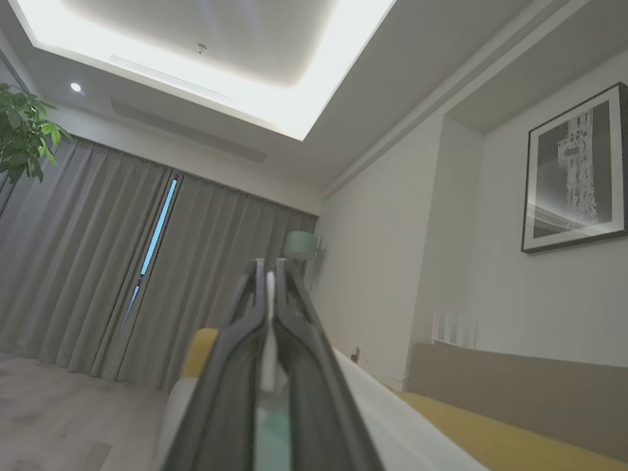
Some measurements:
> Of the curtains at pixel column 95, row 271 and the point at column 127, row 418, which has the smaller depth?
point at column 127, row 418
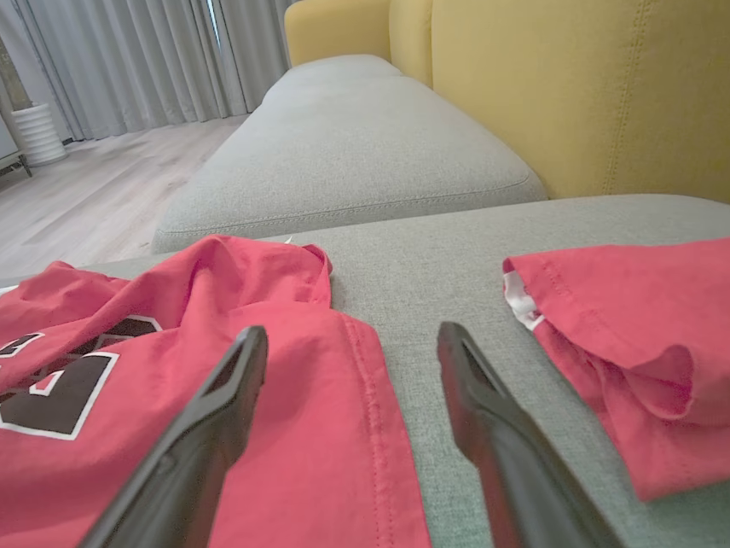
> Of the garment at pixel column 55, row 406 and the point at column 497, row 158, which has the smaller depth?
garment at pixel column 55, row 406
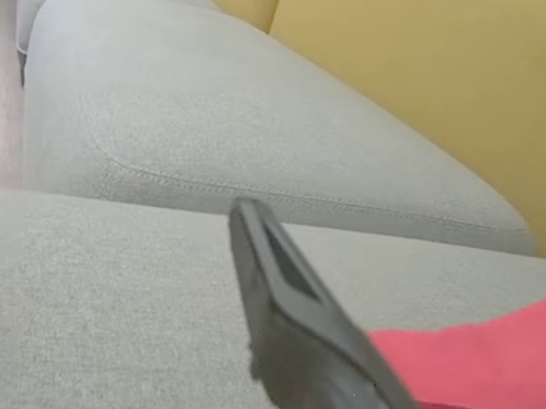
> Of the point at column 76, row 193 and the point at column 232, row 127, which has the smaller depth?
point at column 76, row 193
